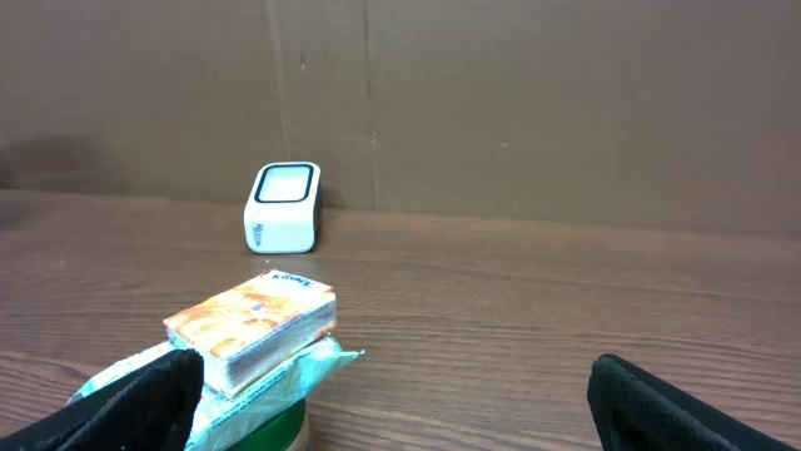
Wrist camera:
[INFO] planar end effector move to the teal packet at (x=229, y=417) (centimetres): left: 7.7 / down: 8.6
[INFO] axial distance tip to the teal packet at (x=229, y=417) (centimetres): 5.8
[INFO] sideways move to the green container at (x=282, y=432) (centimetres): left: 6.2
[INFO] the green container at (x=282, y=432) above/below tool axis (wrist cam) (centimetres): down: 12.0
[INFO] TCP to the green container at (x=282, y=432) along tool axis (centimetres): 7.8
